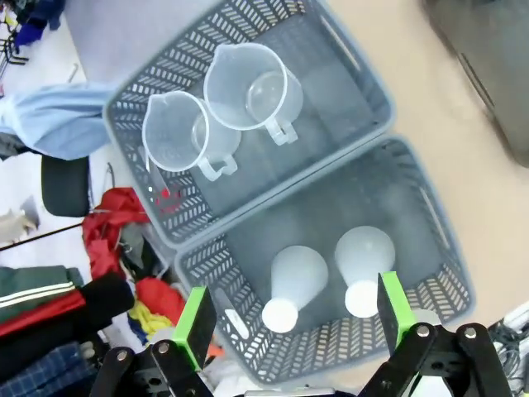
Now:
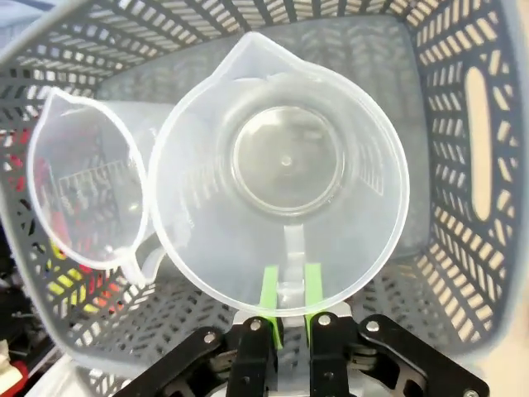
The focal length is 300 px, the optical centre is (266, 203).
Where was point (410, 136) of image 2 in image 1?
[331, 66]
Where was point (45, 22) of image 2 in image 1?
[137, 69]
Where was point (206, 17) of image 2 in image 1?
[208, 52]
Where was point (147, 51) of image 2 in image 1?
[186, 81]
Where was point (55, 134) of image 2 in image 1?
[155, 116]
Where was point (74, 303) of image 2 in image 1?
[175, 220]
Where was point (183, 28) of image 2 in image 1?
[200, 62]
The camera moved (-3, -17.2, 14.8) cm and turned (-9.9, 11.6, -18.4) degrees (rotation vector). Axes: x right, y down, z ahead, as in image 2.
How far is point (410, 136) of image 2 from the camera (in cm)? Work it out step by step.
Match in image 1: (331, 66)
Lens distortion: too large to triangulate
Depth: about 20.7 cm
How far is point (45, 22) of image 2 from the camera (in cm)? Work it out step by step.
Match in image 1: (137, 69)
Lens distortion: too large to triangulate
Depth: about 11.1 cm
